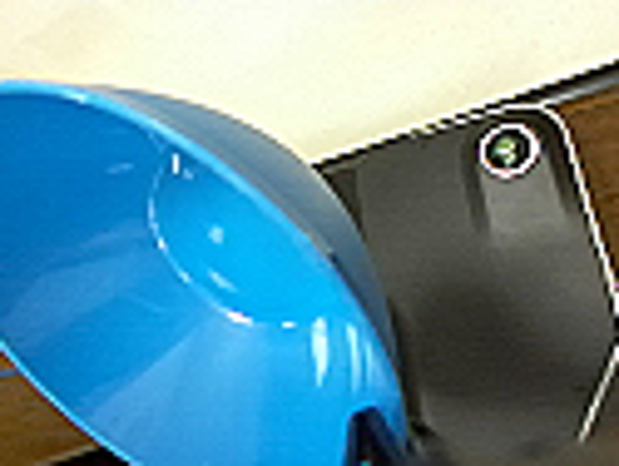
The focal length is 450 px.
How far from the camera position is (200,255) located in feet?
0.665

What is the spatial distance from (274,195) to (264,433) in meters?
0.117

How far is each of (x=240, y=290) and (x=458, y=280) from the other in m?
0.318

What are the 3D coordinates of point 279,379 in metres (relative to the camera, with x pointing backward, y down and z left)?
(-0.188, 0.061, 0.012)

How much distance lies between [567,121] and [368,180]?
224mm

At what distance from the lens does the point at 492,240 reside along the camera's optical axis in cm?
44.8

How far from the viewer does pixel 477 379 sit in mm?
432

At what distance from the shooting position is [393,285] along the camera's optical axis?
1.617ft

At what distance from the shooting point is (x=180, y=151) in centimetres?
17.7

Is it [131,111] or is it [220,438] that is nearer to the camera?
[131,111]

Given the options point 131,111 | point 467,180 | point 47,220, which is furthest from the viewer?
point 467,180

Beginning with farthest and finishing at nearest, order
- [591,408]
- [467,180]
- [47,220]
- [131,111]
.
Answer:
[467,180], [591,408], [47,220], [131,111]

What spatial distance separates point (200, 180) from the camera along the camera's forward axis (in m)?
0.182

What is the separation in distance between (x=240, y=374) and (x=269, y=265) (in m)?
0.050

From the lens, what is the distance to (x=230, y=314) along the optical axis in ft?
0.683

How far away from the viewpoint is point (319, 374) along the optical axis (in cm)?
18.2

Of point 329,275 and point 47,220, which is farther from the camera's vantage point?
point 47,220

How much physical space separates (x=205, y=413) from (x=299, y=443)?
43mm

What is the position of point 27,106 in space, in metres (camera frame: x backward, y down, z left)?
(-0.135, -0.038, 0.084)

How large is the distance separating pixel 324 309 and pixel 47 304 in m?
0.111

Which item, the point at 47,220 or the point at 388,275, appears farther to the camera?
the point at 388,275

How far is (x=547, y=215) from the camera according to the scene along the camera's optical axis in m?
0.426

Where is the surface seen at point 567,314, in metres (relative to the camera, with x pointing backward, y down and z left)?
(-0.402, 0.074, -0.233)
